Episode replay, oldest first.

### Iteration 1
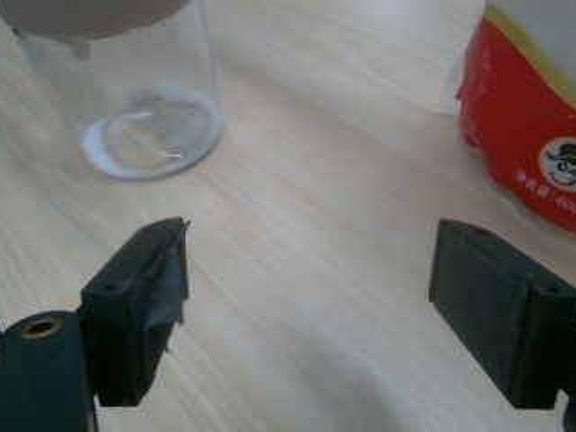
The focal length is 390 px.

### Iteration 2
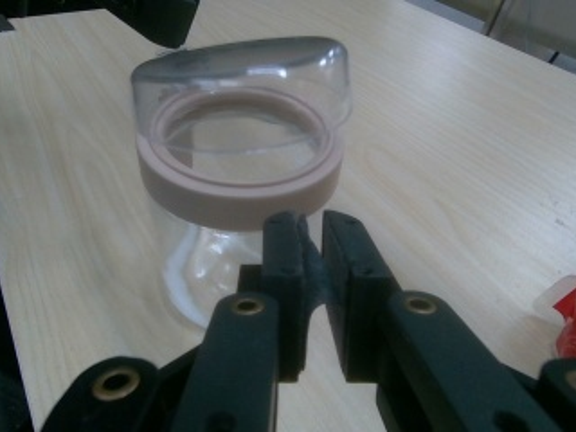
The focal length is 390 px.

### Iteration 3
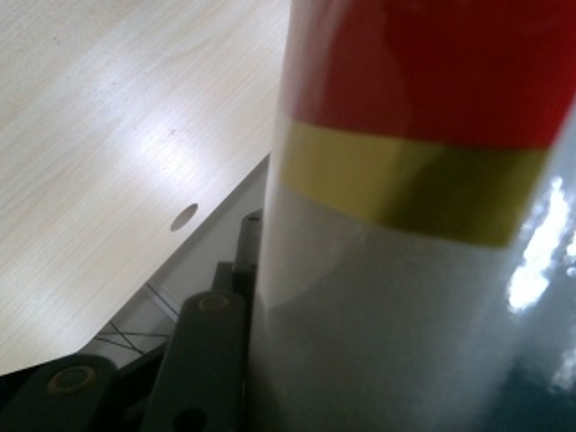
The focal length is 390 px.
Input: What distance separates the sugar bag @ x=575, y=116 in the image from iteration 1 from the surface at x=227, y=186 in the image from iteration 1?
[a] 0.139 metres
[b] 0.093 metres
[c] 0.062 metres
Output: a
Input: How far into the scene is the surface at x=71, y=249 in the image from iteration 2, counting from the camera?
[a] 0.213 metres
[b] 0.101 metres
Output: a
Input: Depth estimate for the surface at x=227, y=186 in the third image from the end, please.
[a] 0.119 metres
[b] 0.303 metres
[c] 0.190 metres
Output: c
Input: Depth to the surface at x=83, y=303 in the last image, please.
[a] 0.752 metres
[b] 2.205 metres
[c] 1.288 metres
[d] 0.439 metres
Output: d
